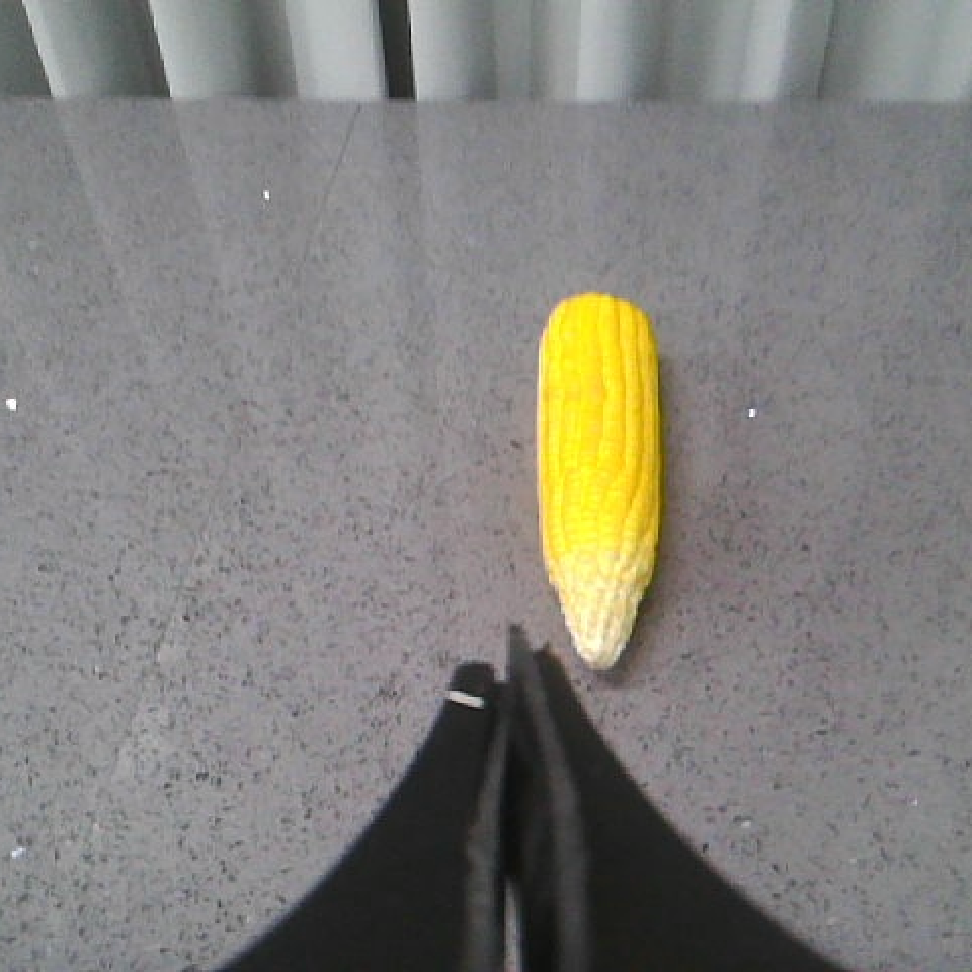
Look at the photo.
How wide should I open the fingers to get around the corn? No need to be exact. Around 0.04 meters.
